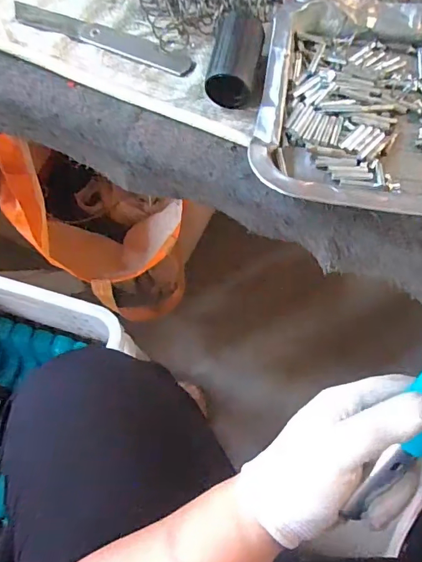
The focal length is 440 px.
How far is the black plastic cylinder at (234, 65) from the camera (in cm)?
31.9
